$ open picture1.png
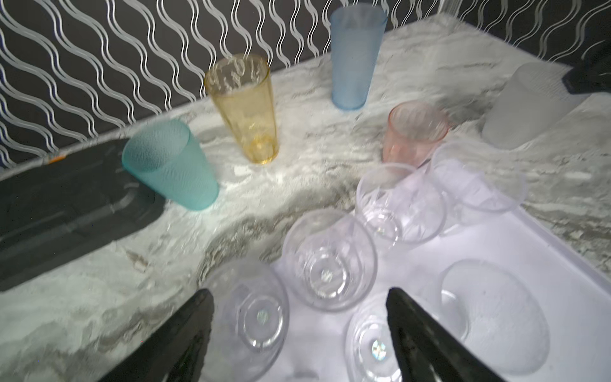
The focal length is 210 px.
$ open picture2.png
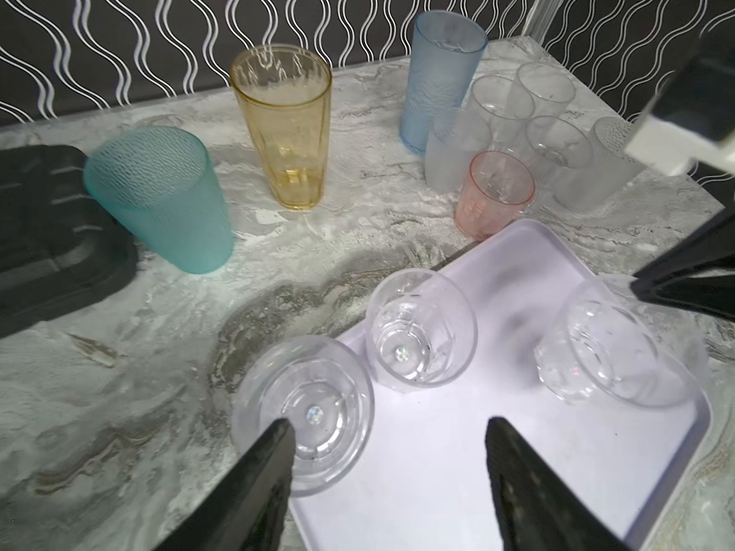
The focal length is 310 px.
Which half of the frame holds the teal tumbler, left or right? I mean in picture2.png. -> left
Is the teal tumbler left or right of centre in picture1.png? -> left
